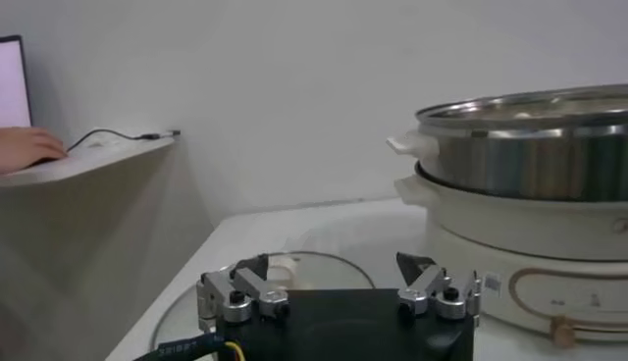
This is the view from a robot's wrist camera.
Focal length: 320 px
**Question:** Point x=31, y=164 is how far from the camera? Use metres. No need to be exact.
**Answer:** 0.47 m

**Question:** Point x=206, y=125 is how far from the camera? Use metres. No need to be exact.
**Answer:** 0.74 m

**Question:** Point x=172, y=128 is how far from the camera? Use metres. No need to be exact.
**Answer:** 0.75 m

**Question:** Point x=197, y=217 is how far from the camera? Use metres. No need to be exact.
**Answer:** 0.81 m

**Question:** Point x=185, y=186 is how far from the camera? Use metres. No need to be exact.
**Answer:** 0.78 m

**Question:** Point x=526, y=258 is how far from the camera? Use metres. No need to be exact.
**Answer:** 0.29 m

